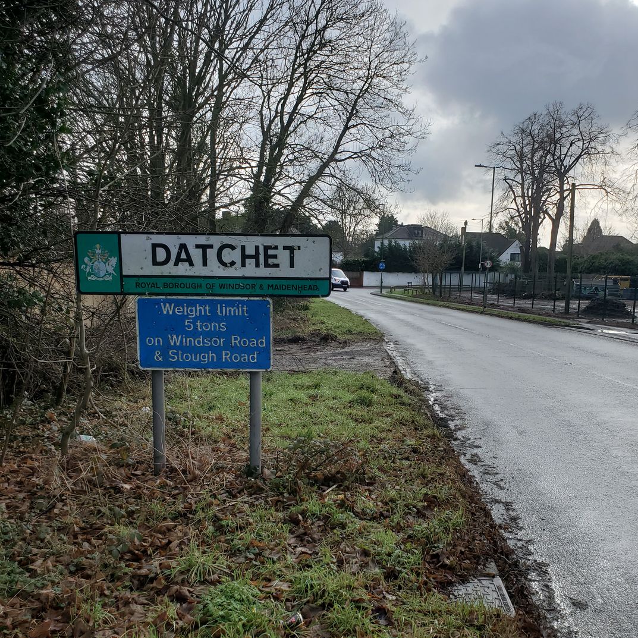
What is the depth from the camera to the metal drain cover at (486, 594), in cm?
384.6
